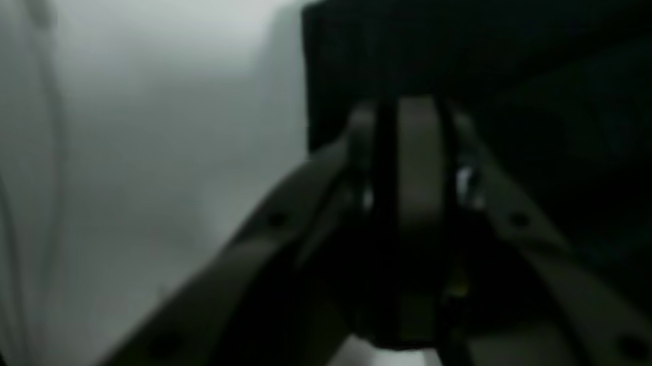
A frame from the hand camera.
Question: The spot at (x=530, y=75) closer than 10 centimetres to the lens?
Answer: No.

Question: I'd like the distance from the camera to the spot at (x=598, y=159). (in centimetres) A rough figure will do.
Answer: 17

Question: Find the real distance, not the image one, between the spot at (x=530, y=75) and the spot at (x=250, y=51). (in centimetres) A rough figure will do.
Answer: 10

